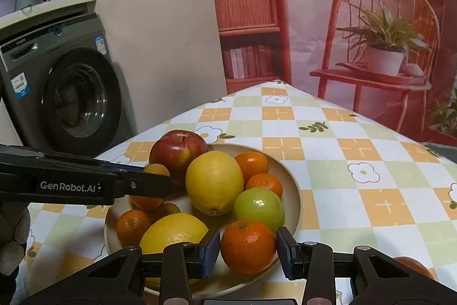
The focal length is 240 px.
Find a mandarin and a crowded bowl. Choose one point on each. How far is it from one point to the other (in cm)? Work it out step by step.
Mandarin: pixel (249, 247), depth ≈ 13.5 cm
Crowded bowl: pixel (293, 187), depth ≈ 23.3 cm
Difference across the image ≈ 5.2 cm
Depth difference = 23.3 - 13.5 = 9.8 cm
Straight-line distance = √(difference across the image² + depth difference²) = √(5.2² + 9.8²) = 11.1 cm
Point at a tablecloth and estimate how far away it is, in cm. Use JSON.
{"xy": [383, 204], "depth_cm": 23.5}
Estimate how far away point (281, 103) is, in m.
0.440
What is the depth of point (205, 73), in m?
1.021
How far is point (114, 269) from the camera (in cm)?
7.5
